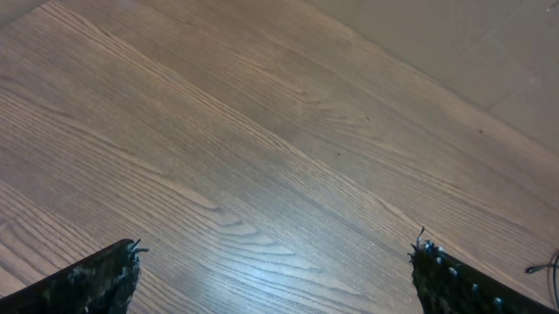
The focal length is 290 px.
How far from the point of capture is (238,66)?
0.547 metres

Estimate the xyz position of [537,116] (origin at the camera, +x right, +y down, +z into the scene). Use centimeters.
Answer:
(59.1, -9.2, 64.3)

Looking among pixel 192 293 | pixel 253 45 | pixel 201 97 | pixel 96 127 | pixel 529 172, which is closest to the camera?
pixel 192 293

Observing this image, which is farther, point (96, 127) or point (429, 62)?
point (429, 62)

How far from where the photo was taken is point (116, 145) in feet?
1.395

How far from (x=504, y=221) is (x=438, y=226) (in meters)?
0.161

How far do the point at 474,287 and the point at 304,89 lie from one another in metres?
0.524

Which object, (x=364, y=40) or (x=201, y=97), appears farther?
(x=364, y=40)

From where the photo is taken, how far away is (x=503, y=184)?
0.593 meters

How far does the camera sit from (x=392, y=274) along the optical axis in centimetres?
44.9

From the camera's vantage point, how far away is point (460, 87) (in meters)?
0.676

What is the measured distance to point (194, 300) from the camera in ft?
1.203

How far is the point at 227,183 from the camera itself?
0.444 metres

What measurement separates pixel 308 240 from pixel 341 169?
14.3 cm

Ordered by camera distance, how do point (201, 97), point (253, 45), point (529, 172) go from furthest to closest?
point (529, 172), point (253, 45), point (201, 97)

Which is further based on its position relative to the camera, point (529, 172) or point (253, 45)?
point (529, 172)

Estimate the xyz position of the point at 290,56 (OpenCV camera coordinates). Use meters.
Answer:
(0.023, -0.210, 0.593)

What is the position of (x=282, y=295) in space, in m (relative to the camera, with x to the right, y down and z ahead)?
(0.005, 0.193, 0.396)

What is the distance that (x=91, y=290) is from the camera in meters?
0.073

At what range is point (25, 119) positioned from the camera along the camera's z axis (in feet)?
1.336

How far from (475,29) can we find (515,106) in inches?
8.57

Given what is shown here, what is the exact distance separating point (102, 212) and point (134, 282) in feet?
1.131

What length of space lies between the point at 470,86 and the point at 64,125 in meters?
0.814
